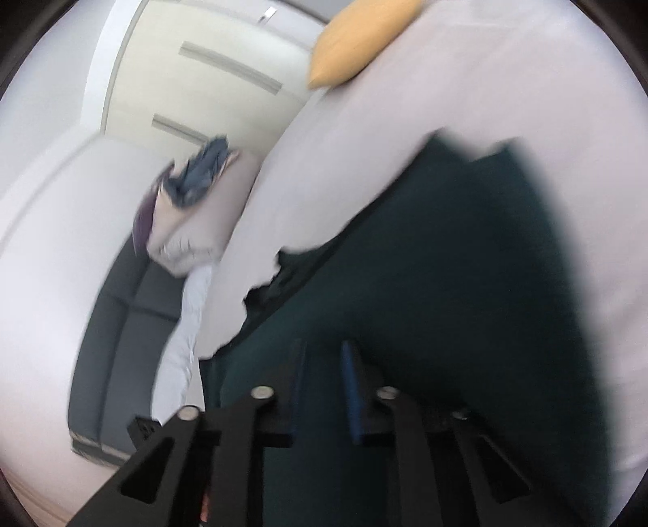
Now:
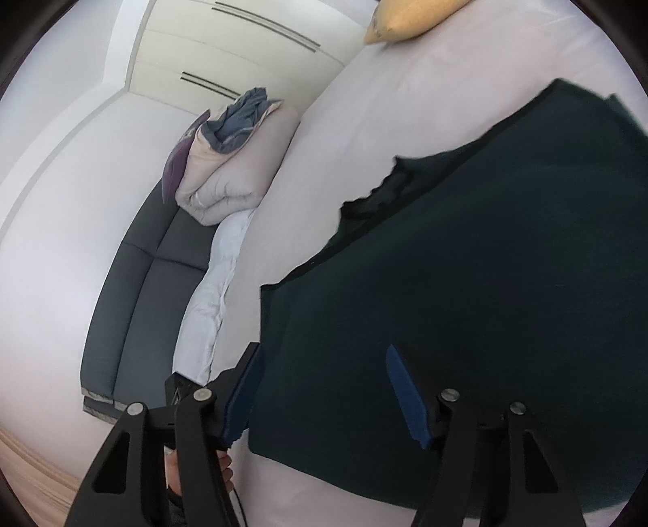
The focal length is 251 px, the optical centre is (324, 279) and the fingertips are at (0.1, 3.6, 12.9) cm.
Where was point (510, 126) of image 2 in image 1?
[372, 215]
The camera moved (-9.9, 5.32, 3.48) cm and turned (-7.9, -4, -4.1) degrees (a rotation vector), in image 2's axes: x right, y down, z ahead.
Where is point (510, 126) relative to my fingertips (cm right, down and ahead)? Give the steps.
In image 1: (372, 215)
Lens distortion: too large to triangulate
Depth by eye ≈ 13.3 cm
Right of the camera ≈ 15.3 cm
Down from the camera ≈ -12.5 cm
From the fingertips = (right, down, depth) − fingertips = (15.3, -12.5, 13.3) − (0.1, 3.6, 12.9) = (15.2, -16.1, 0.4) cm
Between the fingers? no
